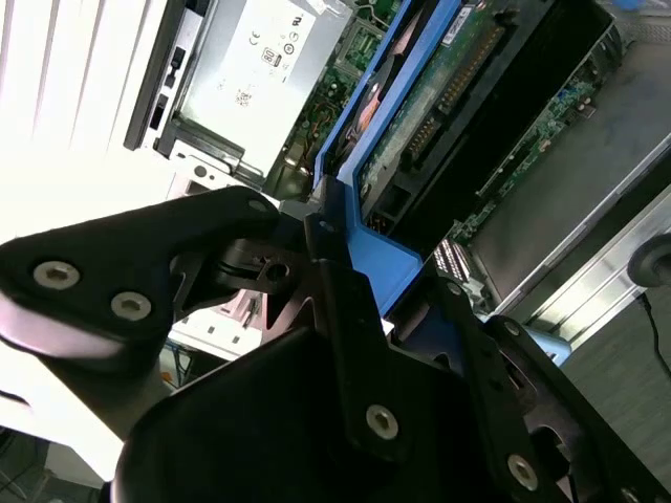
Of the surface at (303, 433) and the surface at (450, 328), the lower depth value goes to the surface at (303, 433).
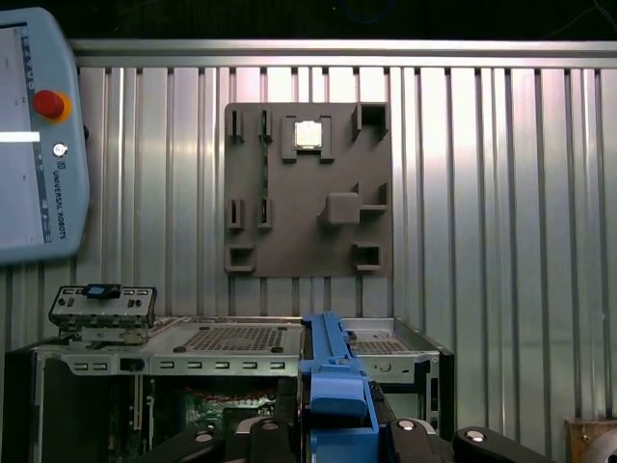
Of the surface at (340, 25) and the surface at (580, 301), the lower depth value goes to the surface at (580, 301).
